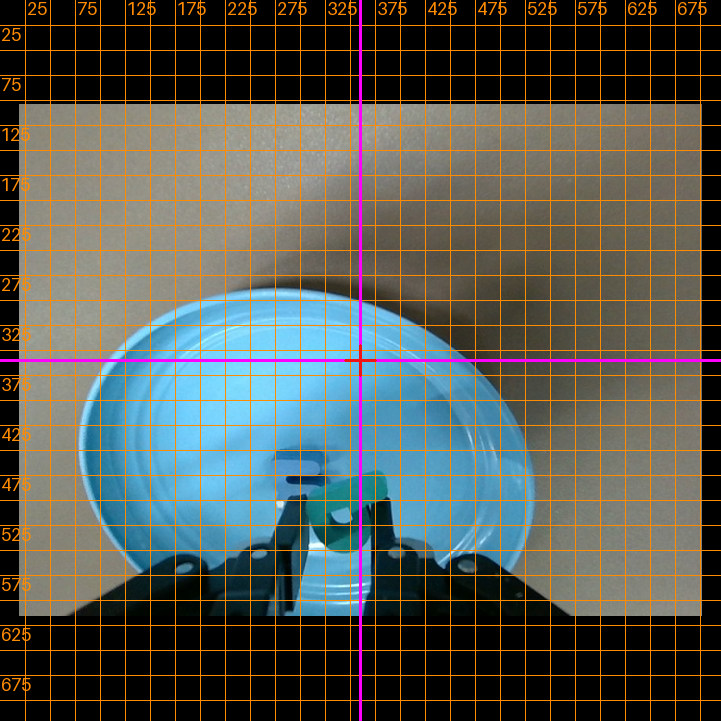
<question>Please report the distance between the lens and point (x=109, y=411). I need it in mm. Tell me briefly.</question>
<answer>175 millimeters or so.</answer>
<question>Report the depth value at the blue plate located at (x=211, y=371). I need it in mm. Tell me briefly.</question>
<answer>Around 177 millimeters.</answer>
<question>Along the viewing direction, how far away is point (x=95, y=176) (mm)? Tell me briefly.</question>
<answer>About 155 millimeters.</answer>
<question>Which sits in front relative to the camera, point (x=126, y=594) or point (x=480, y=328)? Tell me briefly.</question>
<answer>Point (x=126, y=594) is nearer.</answer>
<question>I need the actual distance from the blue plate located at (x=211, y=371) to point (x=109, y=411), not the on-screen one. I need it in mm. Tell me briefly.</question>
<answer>approx 46 millimeters</answer>
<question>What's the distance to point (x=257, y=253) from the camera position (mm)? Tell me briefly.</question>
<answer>About 162 millimeters.</answer>
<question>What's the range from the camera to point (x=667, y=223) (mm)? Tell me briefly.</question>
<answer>Looks like 144 millimeters.</answer>
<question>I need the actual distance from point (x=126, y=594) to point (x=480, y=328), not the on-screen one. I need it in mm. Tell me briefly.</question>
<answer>That's roughly 142 millimeters.</answer>
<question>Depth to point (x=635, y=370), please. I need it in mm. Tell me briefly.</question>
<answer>167 millimeters, roughly.</answer>
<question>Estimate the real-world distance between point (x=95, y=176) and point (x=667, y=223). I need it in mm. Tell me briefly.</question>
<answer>Roughly 210 millimeters.</answer>
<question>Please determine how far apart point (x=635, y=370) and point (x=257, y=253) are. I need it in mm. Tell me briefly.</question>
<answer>Roughly 160 millimeters.</answer>
